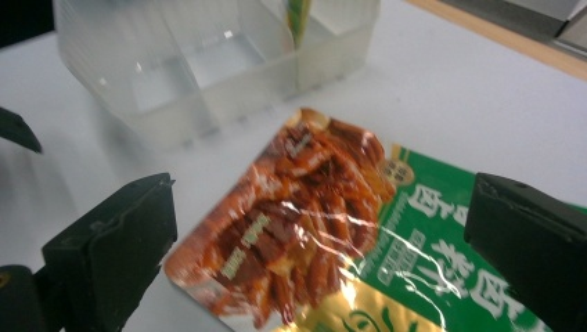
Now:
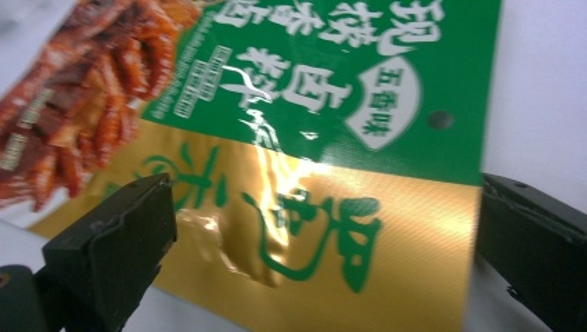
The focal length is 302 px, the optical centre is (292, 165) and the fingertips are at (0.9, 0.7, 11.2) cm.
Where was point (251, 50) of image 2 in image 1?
[441, 243]
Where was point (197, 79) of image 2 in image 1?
[396, 254]
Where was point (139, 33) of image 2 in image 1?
[342, 191]
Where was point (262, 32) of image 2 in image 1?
[449, 228]
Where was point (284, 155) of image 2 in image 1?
out of view
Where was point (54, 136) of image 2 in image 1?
[273, 262]
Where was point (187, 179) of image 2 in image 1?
out of view
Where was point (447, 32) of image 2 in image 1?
out of view
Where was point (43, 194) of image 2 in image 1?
[261, 312]
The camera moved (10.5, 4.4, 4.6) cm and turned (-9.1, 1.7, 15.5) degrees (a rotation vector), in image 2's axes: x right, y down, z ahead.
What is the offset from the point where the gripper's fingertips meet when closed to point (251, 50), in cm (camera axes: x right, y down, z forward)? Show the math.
Match in image 1: (441, 243)
Lens distortion: small
Corrected for the turn = (441, 243) rotated by (9.1, -1.7, -15.5) degrees = (436, 154)
Shift in x = 436 - 251 = 185 px
Pixels from centre = 436 - 292 = 144 px
Depth = (focal length · move right - pixels from centre · move ahead) / shift = (302 · 10.5 - 144 · 4.6) / 185 = (3171 - 662.4) / 185 = 2508.6 / 185 = 13.6 cm
Right of the camera = (x - centre x) · depth / focal length = (251 - 292) · 13.6 / 302 = -1.8 cm
Down from the camera = (y - centre y) · depth / focal length = (50 - 165) · 13.6 / 302 = -5.2 cm
From the fingertips = (right, down, depth) - fingertips = (-1.8, -5.2, 13.6) - (0.9, 0.7, 11.2) = (-2.7, -5.9, 2.4) cm
Between the fingers? no
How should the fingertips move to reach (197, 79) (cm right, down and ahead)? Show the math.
Match in image 1: (396, 254)
Lens distortion: small
Corrected for the turn = (396, 254) rotated by (9.1, -1.7, -15.5) degrees = (397, 175)
Shift in x = 397 - 197 = 200 px
Pixels from centre = 397 - 292 = 105 px
Depth = (focal length · move right - pixels from centre · move ahead) / shift = (302 · 10.5 - 105 · 4.6) / 200 = (3171 - 483) / 200 = 2688 / 200 = 13.4 cm
Right of the camera = (x - centre x) · depth / focal length = (197 - 292) · 13.4 / 302 = -4.2 cm
Down from the camera = (y - centre y) · depth / focal length = (79 - 165) · 13.4 / 302 = -3.8 cm
From the fingertips = (right, down, depth) - fingertips = (-4.2, -3.8, 13.4) - (0.9, 0.7, 11.2) = (-5.1, -4.5, 2.2) cm
Between the fingers? no
